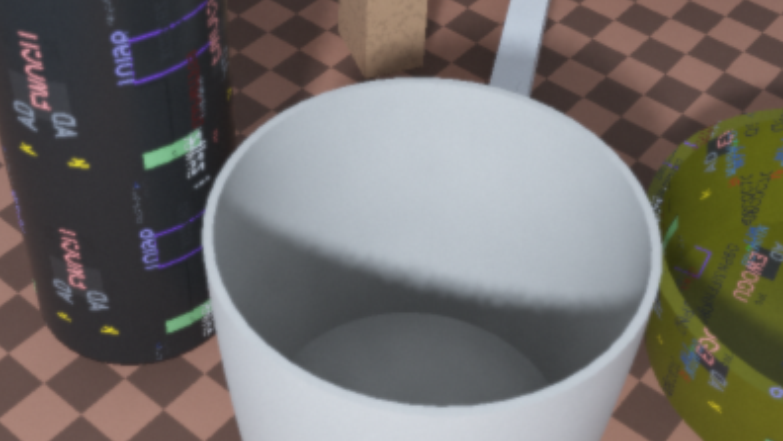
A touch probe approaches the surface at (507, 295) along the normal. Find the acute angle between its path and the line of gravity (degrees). 84
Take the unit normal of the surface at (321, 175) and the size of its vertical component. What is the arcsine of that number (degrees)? 4
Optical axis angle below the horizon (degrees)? 46
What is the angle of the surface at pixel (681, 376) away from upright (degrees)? 10
